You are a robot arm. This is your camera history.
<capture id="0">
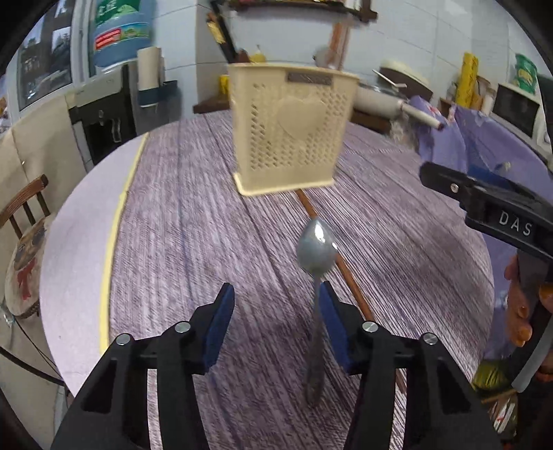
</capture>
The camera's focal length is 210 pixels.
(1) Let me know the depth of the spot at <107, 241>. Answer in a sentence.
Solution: Seen from the camera, the spot at <107, 241> lies at a depth of 0.189 metres.
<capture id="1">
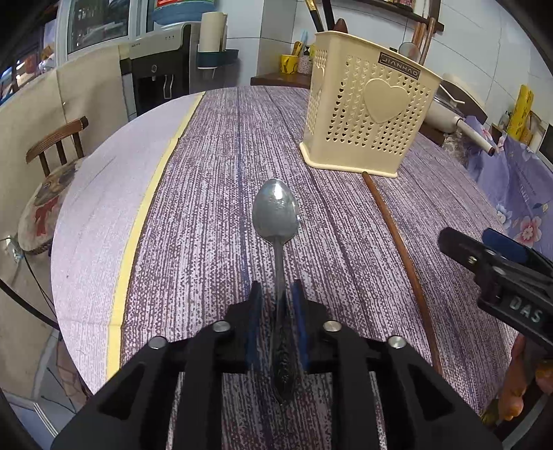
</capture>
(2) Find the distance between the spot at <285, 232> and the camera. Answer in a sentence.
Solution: Looking through the camera, the spot at <285, 232> is about 0.153 metres away.
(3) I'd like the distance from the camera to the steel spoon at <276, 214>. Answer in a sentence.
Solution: From the lens, the steel spoon at <276, 214> is about 0.151 metres away.
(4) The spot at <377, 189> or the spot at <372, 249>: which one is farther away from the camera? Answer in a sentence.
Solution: Of the spot at <377, 189> and the spot at <372, 249>, the more remote from the camera is the spot at <377, 189>.
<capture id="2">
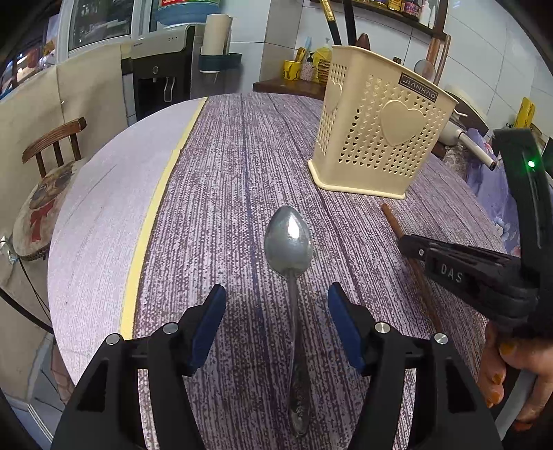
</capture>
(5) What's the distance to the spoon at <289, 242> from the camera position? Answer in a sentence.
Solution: Along the camera's viewing axis, the spoon at <289, 242> is 0.145 metres out.
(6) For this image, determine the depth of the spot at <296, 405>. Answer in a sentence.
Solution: The spot at <296, 405> appears at a camera distance of 0.091 metres.
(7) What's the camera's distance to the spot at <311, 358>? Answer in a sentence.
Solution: The spot at <311, 358> sits 0.112 metres from the camera.
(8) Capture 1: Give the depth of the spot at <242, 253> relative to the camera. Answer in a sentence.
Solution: The spot at <242, 253> lies at roughly 0.149 metres from the camera.
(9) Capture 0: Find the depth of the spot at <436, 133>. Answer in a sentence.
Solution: The z-distance from the camera to the spot at <436, 133> is 0.562 metres.
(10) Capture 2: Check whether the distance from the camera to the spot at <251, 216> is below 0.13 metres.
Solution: No.
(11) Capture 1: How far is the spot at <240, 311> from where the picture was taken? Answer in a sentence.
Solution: The spot at <240, 311> has a depth from the camera of 0.088 metres.
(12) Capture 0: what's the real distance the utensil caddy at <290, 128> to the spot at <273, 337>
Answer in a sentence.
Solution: A straight line from the utensil caddy at <290, 128> to the spot at <273, 337> would be 0.197 metres long.
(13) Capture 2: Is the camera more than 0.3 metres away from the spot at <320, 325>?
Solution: No.
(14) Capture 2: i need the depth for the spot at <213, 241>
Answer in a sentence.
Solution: The picture puts the spot at <213, 241> at a depth of 0.161 metres.
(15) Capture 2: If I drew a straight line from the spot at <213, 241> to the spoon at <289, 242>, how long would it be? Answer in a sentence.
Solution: Taking depth into account, the spot at <213, 241> and the spoon at <289, 242> are 0.060 metres apart.
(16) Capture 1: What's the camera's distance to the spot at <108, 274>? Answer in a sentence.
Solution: The depth of the spot at <108, 274> is 0.120 metres.
